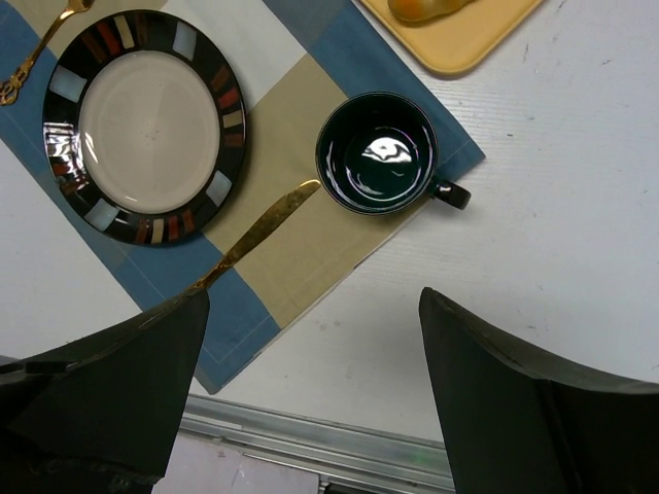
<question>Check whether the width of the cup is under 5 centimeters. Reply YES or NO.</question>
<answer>NO</answer>
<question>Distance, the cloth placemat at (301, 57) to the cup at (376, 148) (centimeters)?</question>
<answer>11.2 centimeters</answer>
